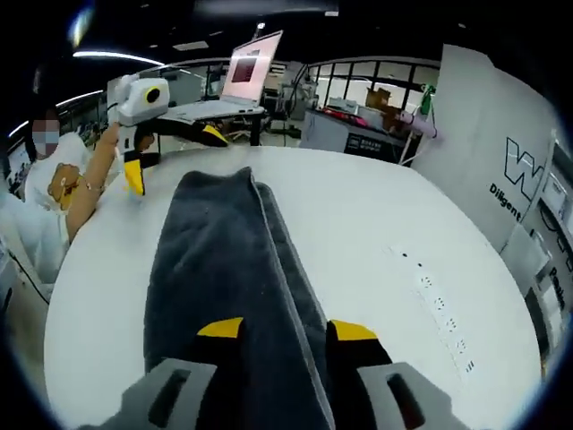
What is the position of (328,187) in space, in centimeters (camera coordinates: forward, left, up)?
(40.6, -9.1, 9.3)

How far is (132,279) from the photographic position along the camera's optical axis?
0.165 meters

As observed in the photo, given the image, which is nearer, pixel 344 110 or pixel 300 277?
pixel 300 277

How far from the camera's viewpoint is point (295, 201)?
0.342 meters

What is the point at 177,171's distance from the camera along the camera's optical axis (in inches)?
14.53

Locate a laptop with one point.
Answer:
(255, 67)

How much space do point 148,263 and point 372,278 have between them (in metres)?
0.296

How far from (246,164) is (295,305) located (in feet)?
1.192

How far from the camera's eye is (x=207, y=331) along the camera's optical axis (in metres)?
0.081

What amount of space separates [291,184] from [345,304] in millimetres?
266

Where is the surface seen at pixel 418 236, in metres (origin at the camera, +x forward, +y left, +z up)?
(0.329, -0.277, -0.016)

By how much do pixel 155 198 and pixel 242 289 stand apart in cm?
25.7

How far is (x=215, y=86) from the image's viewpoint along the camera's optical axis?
7.710 feet

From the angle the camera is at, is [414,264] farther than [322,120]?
No

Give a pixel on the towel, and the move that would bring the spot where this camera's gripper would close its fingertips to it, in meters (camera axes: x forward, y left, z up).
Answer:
(215,242), offset (0.084, 0.097, 0.040)

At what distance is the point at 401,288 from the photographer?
0.223 m

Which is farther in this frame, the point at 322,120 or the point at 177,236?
the point at 322,120

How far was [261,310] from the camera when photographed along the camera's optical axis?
0.162m

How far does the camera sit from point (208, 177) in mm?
304
